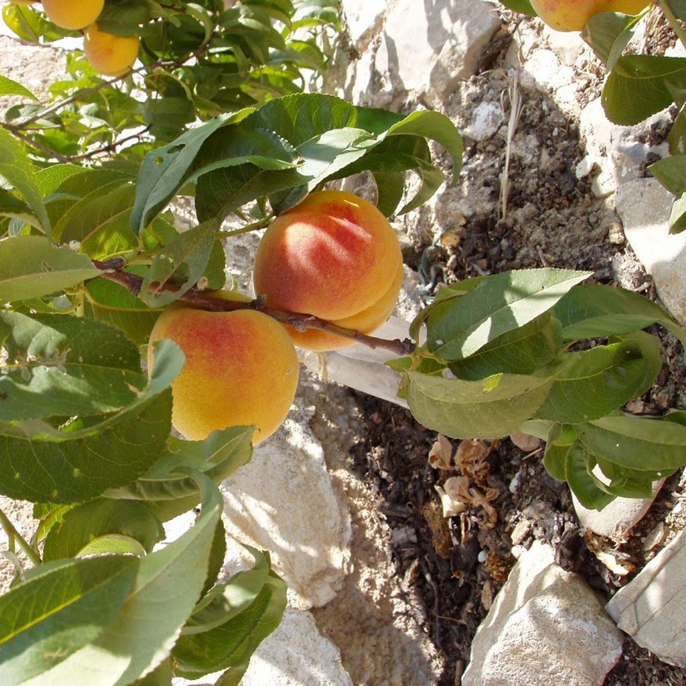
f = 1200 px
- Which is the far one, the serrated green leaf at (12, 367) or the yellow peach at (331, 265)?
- the yellow peach
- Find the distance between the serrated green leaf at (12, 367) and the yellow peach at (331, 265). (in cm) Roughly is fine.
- 18 cm
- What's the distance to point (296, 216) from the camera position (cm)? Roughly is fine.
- 59 cm
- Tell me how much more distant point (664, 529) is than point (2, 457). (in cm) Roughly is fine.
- 27 cm
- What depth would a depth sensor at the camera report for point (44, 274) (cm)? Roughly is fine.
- 48 cm
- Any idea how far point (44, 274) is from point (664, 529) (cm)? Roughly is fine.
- 46 cm
